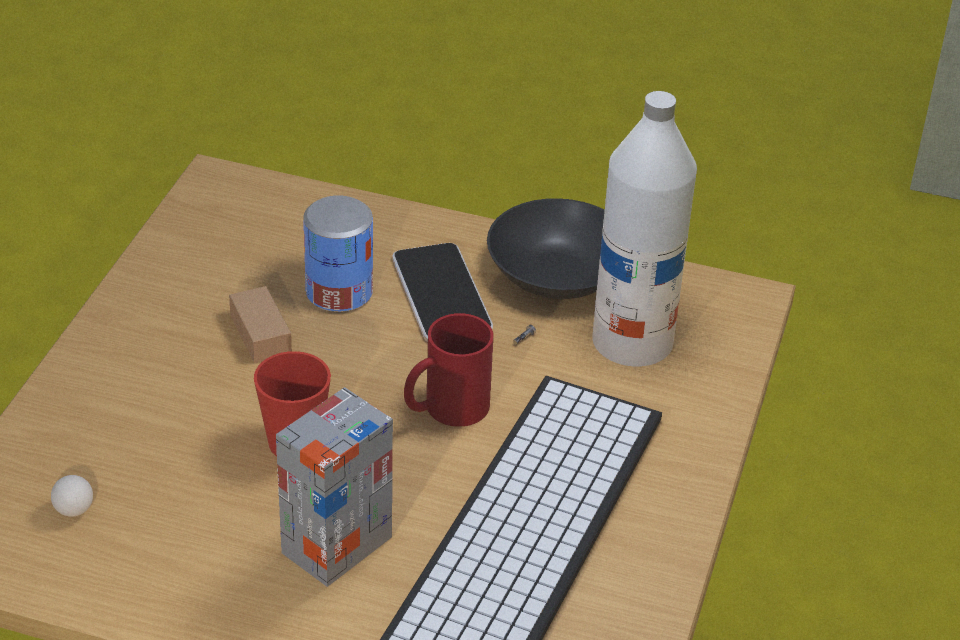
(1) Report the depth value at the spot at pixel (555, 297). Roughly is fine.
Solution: Roughly 2.1 m
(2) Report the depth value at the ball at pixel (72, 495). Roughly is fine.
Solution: Roughly 1.8 m
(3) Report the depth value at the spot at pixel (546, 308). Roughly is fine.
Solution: Roughly 2.1 m
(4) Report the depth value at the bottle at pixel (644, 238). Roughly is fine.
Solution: Roughly 1.9 m
